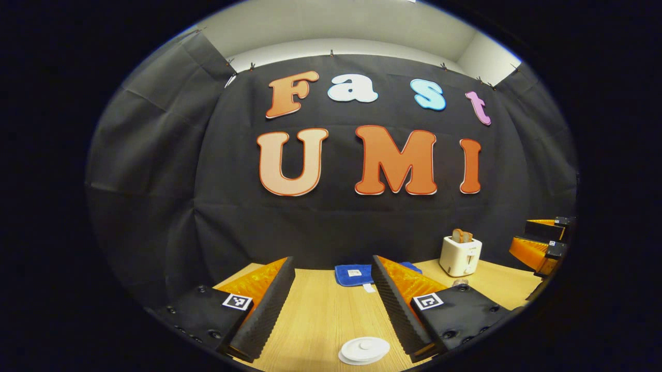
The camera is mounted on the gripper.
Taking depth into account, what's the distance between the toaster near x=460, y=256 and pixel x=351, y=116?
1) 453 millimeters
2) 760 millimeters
2)
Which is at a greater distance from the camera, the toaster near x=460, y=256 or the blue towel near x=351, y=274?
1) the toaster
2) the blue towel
2)
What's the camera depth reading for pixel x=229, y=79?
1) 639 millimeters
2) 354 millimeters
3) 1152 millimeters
1)
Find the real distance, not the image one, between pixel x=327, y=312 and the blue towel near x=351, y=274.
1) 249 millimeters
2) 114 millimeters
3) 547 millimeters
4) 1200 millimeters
1)
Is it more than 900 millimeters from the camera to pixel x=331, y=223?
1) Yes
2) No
2)
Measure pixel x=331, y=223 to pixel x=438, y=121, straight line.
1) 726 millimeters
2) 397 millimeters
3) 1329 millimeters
1)
